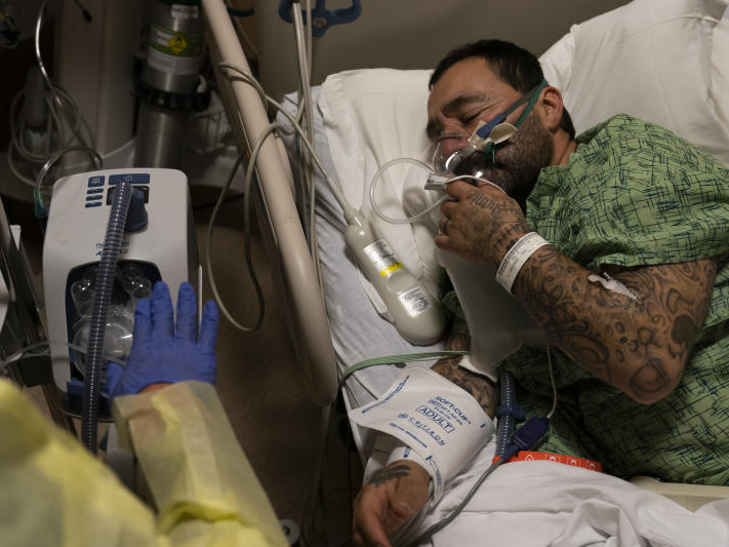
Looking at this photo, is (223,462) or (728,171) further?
(728,171)

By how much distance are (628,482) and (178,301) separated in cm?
73

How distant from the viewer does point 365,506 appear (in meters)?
1.17

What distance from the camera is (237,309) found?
2.29 m

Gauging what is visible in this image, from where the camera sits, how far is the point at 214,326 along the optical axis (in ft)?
3.30

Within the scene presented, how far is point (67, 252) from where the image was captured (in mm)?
1259

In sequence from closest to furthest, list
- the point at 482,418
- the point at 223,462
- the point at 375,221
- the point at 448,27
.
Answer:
the point at 223,462, the point at 482,418, the point at 375,221, the point at 448,27

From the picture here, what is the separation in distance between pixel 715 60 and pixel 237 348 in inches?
52.8

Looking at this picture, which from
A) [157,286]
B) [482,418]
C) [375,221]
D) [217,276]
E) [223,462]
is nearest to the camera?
[223,462]

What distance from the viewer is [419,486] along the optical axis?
121cm

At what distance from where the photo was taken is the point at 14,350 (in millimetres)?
1291

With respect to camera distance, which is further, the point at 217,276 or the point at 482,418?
the point at 217,276

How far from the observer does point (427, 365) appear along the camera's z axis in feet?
4.76

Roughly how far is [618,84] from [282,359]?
3.53ft

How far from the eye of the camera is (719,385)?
132cm

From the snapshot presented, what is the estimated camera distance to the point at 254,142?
1400 millimetres

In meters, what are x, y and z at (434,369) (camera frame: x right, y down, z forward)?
(0.12, 0.17, 1.44)

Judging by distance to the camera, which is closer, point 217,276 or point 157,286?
point 157,286

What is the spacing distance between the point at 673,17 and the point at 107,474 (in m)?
1.50

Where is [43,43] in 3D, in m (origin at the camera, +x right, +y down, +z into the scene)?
(-1.01, -0.72, 2.55)

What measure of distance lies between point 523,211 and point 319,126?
0.51m

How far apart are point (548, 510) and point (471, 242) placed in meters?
0.43

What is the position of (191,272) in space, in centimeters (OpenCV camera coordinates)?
(-30, 0, 140)
